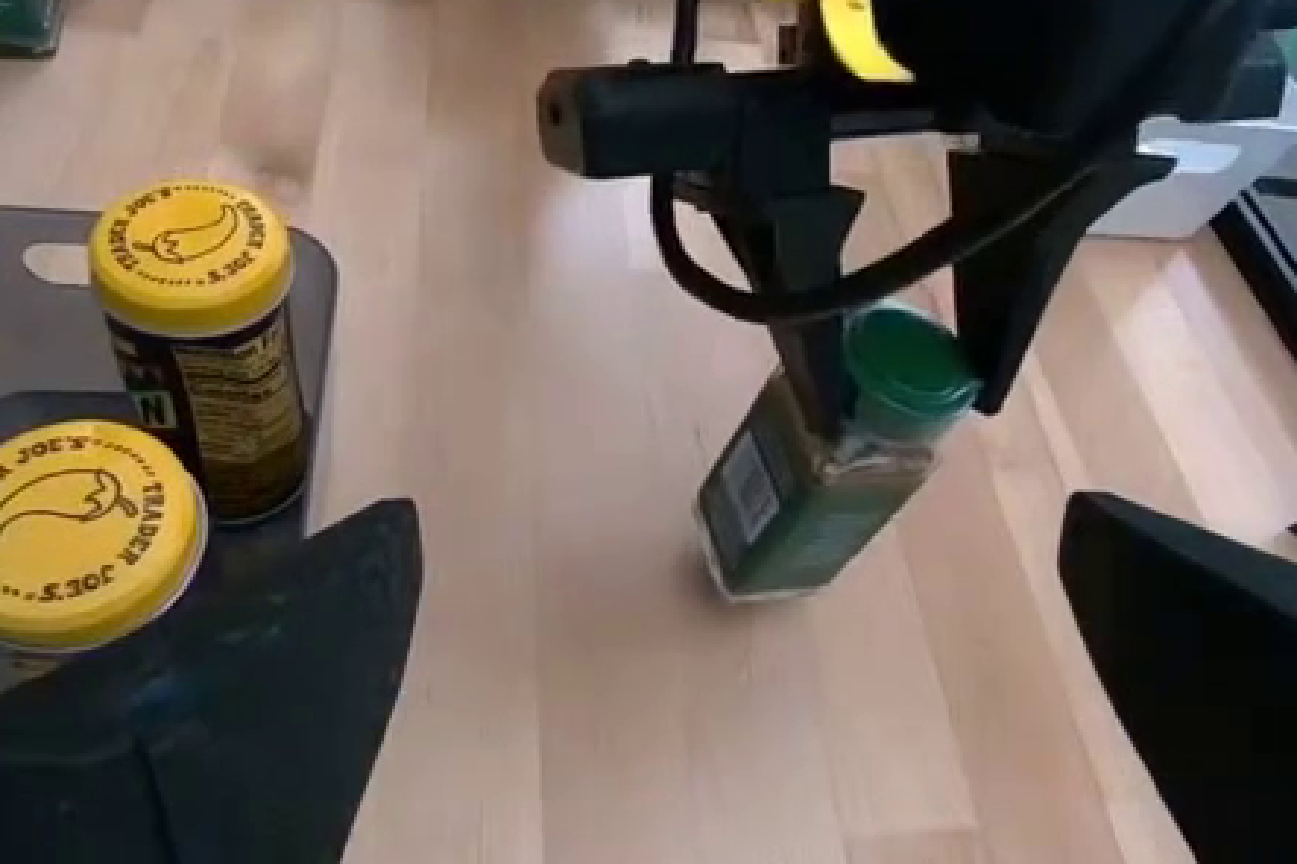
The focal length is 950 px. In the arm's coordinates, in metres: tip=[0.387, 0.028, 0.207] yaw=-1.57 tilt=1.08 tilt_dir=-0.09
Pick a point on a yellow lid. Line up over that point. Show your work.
Yellow lid: at (71, 516)
Spot straight below the gripper: below the picture
Offset right in the picture ≈ -0.113 m
Offset up in the picture ≈ 0.048 m
Picture right, in the arm's axes = (cos(yaw), sin(yaw)) = (cos(-1.57), sin(-1.57)) = (0.001, -1.000)
Picture up, in the arm's axes = (-sin(yaw), cos(yaw)) = (1.000, 0.001)
Move = offset right · picture right + offset up · picture up = -0.113 · (0.001, -1.000) + 0.048 · (1.000, 0.001) = (0.048, 0.113) m
Goal = tip + move = (0.387, 0.028) + (0.048, 0.113) = (0.435, 0.141) m
Length of the move = √(0.048² + 0.113²) = 0.123 m
Already lined up (within 0.02 m)? 0.123 ≥ 0.02, so no
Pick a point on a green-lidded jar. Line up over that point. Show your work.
Green-lidded jar: at (800, 493)
Spot straight below the gripper: below the picture
Offset right in the picture ≈ 0.056 m
Offset up in the picture ≈ 0.095 m
Picture right, in the arm's axes = (cos(yaw), sin(yaw)) = (cos(-1.57), sin(-1.57)) = (0.001, -1.000)
Picture up, in the arm's axes = (-sin(yaw), cos(yaw)) = (1.000, 0.001)
Move = offset right · picture right + offset up · picture up = 0.056 · (0.001, -1.000) + 0.095 · (1.000, 0.001) = (0.095, -0.056) m
Goal = tip + move = (0.387, 0.028) + (0.095, -0.056) = (0.482, -0.028) m
Length of the move = √(0.095² + (-0.056)²) = 0.110 m
Already lined up (within 0.02 m)? 0.110 ≥ 0.02, so no
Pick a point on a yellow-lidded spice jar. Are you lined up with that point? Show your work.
Yellow-lidded spice jar: at (188, 247)
Spot straight below the gripper: below the picture
Offset right in the picture ≈ -0.112 m
Offset up in the picture ≈ 0.126 m
Picture right, in the arm's axes = (cos(yaw), sin(yaw)) = (cos(-1.57), sin(-1.57)) = (0.001, -1.000)
Picture up, in the arm's axes = (-sin(yaw), cos(yaw)) = (1.000, 0.001)
Move = offset right · picture right + offset up · picture up = -0.112 · (0.001, -1.000) + 0.126 · (1.000, 0.001) = (0.126, 0.112) m
Goal = tip + move = (0.387, 0.028) + (0.126, 0.112) = (0.513, 0.140) m
Length of the move = √(0.126² + 0.112²) = 0.169 m
Lined up (within 0.02 m)? 0.169 ≥ 0.02, so no
